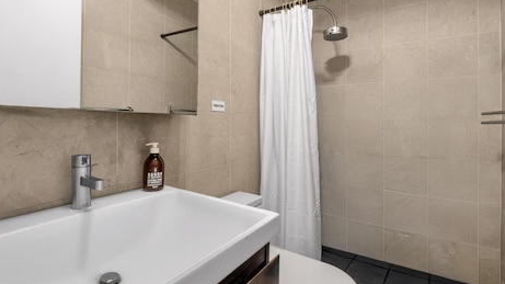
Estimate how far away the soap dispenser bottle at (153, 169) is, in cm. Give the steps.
Opposite edges: (153, 142), (153, 191)
Actual size ≈ 18.1 cm
Size in pixels = 191 - 142 = 49 px
Focal length ≈ 250 px
Distance = focal length * actual size / size in pixels = 250 * 18.1 / 49 = 92.3 cm
